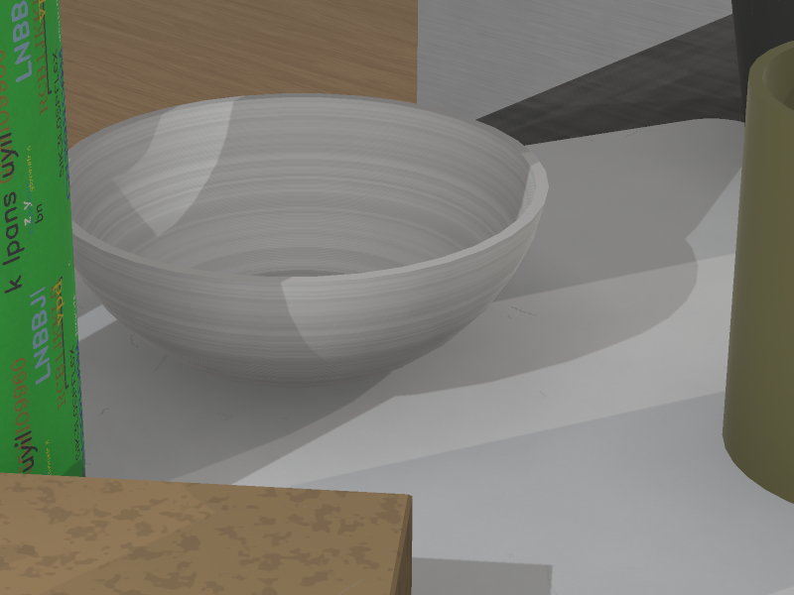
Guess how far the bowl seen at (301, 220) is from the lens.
0.614 m
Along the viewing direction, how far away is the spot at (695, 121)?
0.722 m
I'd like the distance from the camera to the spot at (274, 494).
0.445 m
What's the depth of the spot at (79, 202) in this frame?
0.574 m
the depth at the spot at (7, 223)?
0.440 m
